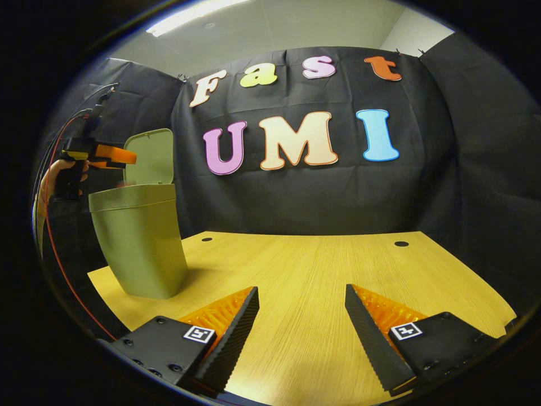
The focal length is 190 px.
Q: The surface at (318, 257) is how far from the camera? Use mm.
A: 547 millimeters
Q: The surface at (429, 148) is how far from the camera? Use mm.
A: 593 millimeters
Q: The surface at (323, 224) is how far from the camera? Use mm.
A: 819 millimeters
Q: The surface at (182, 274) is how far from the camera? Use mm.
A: 412 millimeters
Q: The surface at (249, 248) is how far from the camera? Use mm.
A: 691 millimeters
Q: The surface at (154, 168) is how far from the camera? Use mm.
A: 461 millimeters
